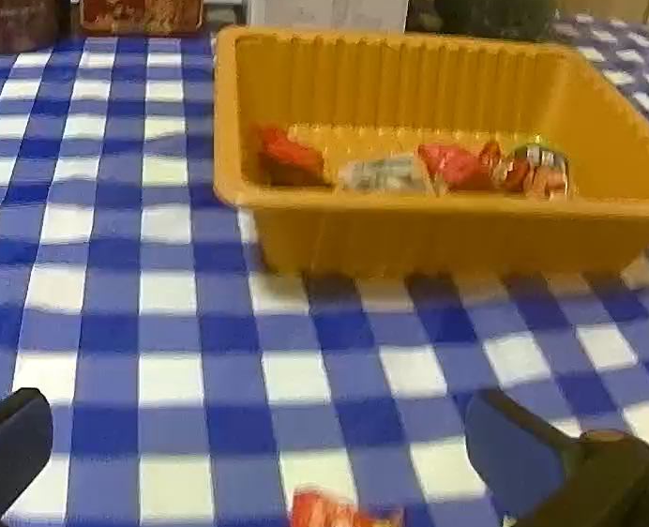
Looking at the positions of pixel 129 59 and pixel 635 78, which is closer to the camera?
pixel 129 59

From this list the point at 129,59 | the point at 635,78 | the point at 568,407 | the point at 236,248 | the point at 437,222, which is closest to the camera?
the point at 568,407

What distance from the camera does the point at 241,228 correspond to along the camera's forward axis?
38.8 centimetres

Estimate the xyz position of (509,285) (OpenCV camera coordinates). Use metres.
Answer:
(0.103, 0.013, 0.379)

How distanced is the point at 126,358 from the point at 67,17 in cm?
38.2

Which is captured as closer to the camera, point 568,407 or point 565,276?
point 568,407

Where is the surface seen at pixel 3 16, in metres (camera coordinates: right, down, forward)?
(-0.261, -0.202, 0.504)

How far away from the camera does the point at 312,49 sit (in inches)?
18.38

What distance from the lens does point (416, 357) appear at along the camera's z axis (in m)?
0.332

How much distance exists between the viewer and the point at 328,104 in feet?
1.597

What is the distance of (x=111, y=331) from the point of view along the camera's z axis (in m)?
0.313

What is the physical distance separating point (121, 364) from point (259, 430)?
0.228 ft

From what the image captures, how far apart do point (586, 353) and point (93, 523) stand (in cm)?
24.9

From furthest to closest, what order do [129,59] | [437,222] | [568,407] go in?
[129,59]
[437,222]
[568,407]

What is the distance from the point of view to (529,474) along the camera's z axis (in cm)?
10.9

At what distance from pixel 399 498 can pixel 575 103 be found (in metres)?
0.337

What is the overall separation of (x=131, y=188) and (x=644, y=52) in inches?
24.30

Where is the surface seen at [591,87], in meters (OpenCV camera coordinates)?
(0.193, -0.122, 0.464)

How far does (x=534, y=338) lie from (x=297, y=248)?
13.0 cm

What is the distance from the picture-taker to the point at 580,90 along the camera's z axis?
47.6 centimetres

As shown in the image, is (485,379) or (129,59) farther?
(129,59)

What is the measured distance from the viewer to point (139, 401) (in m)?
0.284

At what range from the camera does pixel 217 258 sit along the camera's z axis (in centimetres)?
36.6
